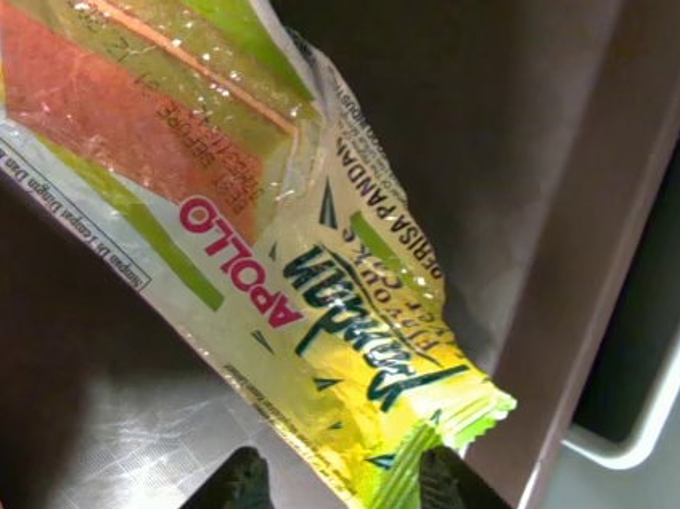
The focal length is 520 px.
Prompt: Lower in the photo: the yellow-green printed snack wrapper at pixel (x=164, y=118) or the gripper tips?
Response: the gripper tips

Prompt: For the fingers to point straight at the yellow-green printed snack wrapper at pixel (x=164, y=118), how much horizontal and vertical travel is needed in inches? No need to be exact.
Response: 1 left, 2 up

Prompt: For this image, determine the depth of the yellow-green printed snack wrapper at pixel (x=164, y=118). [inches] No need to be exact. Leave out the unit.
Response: 3

